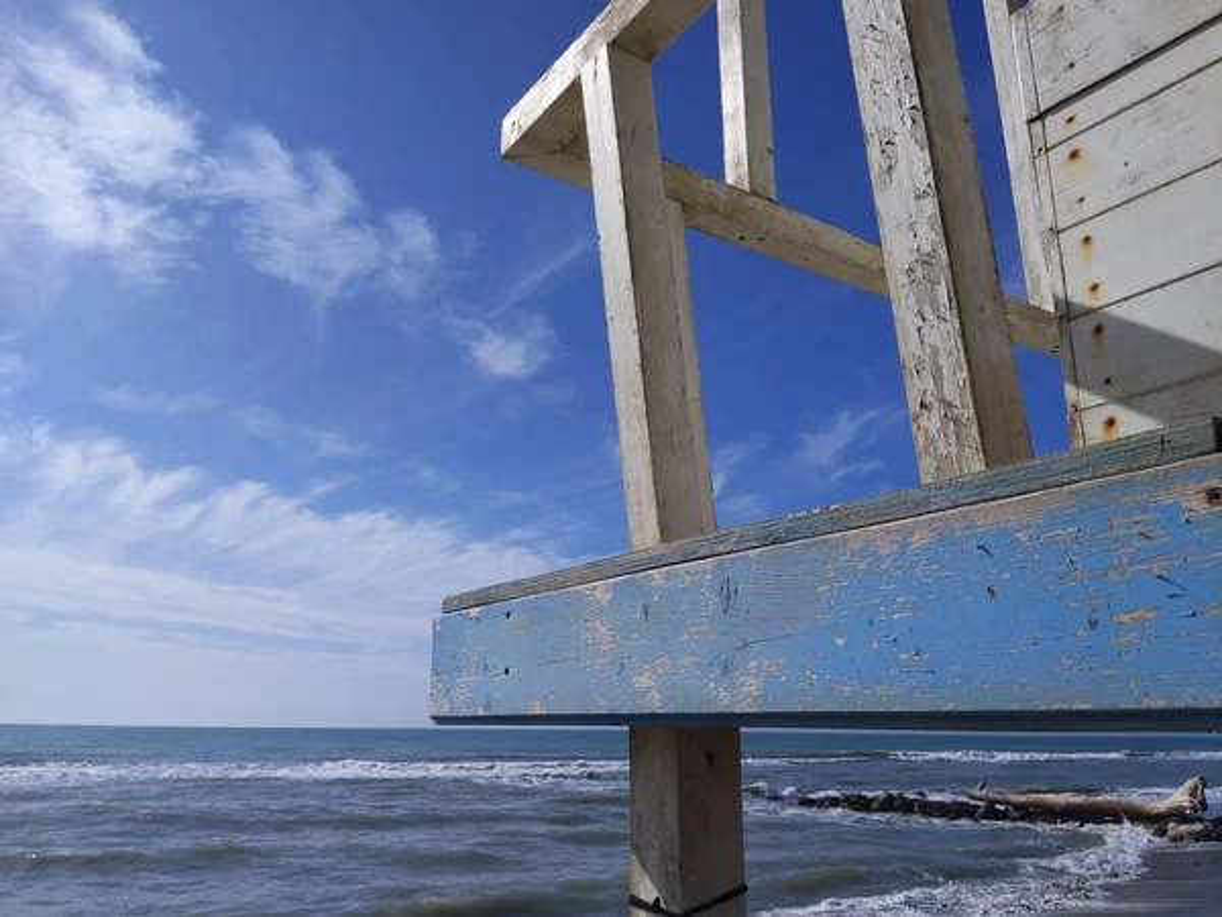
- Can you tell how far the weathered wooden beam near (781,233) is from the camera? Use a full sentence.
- The range from the camera to the weathered wooden beam near (781,233) is 267.0 cm.
